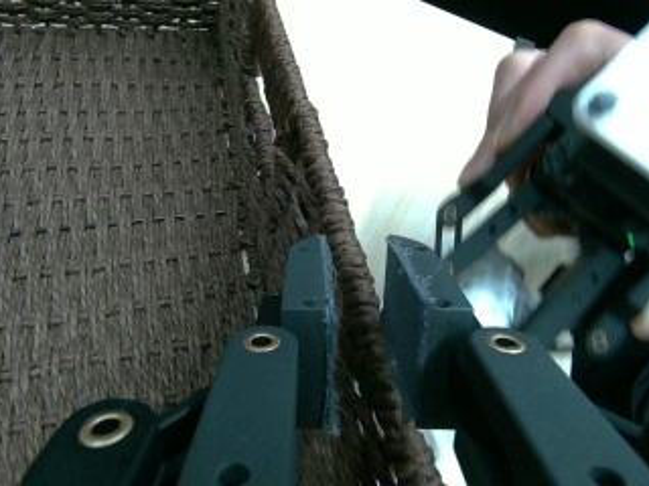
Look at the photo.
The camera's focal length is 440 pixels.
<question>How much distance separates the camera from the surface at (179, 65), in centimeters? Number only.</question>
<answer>30.7</answer>
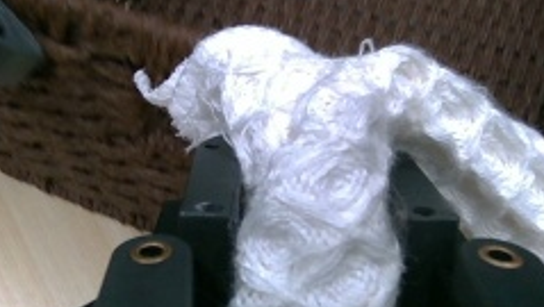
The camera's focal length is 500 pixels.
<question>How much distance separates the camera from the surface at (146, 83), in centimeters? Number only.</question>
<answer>13.3</answer>
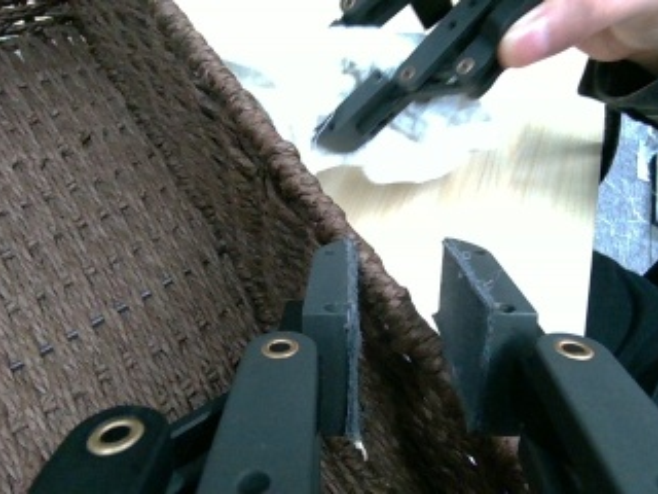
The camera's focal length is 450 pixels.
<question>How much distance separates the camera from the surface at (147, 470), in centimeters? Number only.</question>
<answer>5.3</answer>
